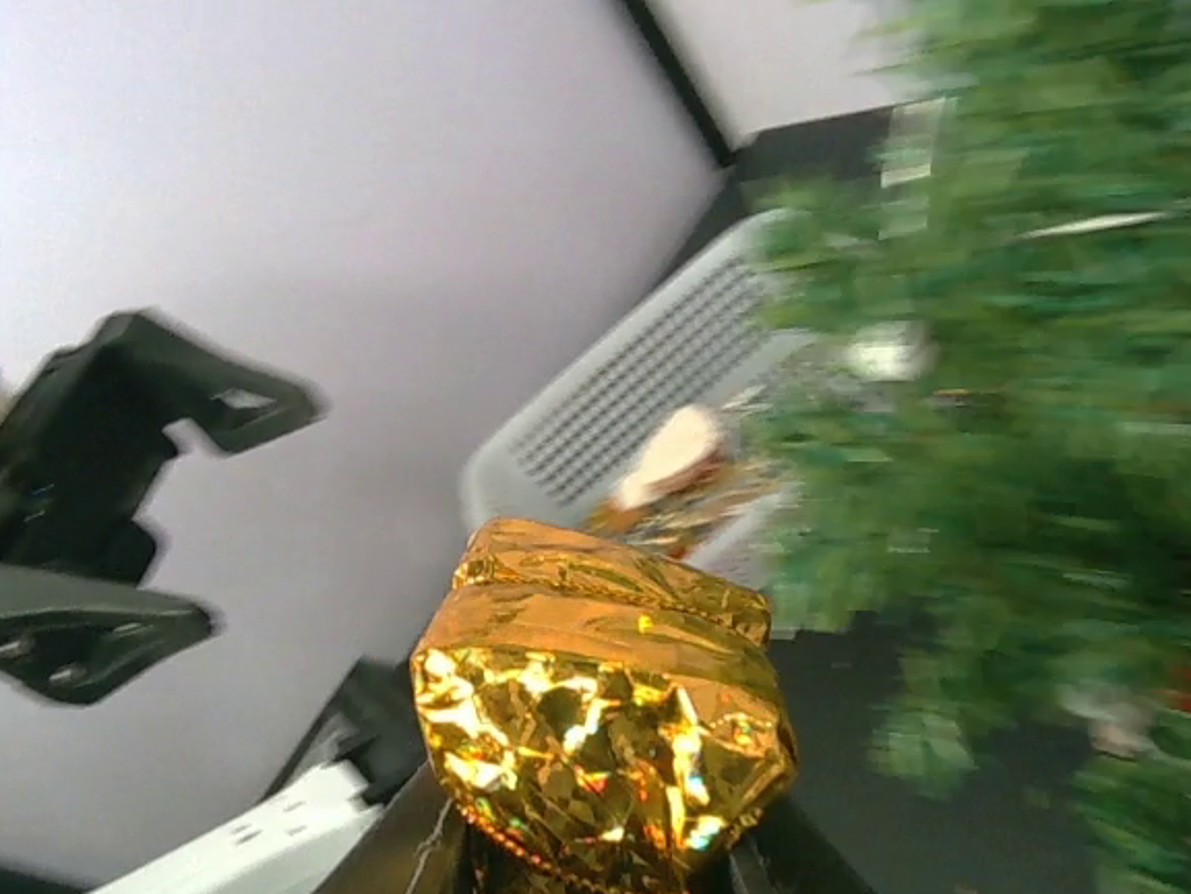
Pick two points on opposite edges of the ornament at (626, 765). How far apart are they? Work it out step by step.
Physical size: about 3.2 cm
Edges: (415, 676), (756, 820)
Size in pixels = sqrt((756 - 415)^2 + (820 - 676)^2) = 370 px
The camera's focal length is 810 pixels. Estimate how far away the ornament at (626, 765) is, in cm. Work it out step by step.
Depth = focal length * physical size / size in pixels = 810 * 3.2 / 370 = 7.0 cm
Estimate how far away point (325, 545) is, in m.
0.771
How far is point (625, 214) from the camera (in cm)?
92.0
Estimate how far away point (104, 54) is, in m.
0.591
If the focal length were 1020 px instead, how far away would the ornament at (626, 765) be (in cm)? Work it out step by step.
Depth = focal length * physical size / size in pixels = 1020 * 3.2 / 370 = 8.8 cm
